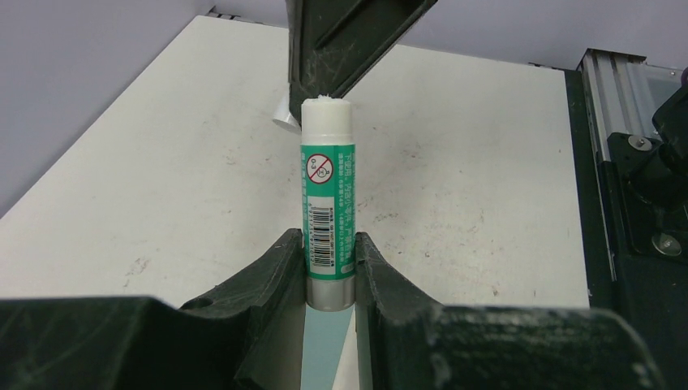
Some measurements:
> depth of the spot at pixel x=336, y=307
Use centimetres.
7.1 centimetres
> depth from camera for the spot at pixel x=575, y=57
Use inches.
24.9 inches
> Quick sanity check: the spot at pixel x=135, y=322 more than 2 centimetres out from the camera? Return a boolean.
True
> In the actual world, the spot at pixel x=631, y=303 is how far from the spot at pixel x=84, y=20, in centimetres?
77.8 centimetres
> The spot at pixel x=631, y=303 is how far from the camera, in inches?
14.6 inches
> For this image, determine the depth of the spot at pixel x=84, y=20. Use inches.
19.4 inches
